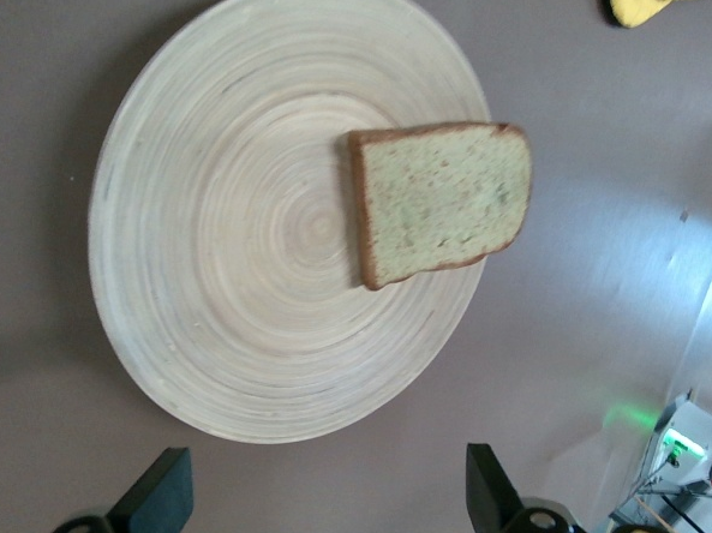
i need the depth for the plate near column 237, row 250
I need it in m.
0.298 m
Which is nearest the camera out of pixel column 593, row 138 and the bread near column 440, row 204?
The bread near column 440, row 204
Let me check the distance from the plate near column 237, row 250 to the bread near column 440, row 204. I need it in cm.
15.0 cm
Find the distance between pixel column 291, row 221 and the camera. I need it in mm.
317 mm
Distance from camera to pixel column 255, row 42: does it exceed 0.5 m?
No
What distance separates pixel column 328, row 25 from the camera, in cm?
26.9 cm
